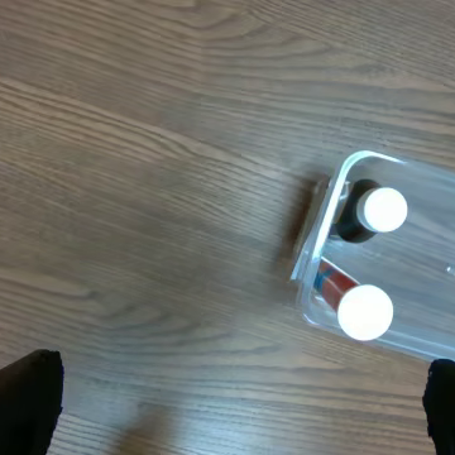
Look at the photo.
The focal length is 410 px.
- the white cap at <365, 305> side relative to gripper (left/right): Right.
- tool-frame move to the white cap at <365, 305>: Right by 7.5 cm, down by 7.9 cm and forward by 13.2 cm.
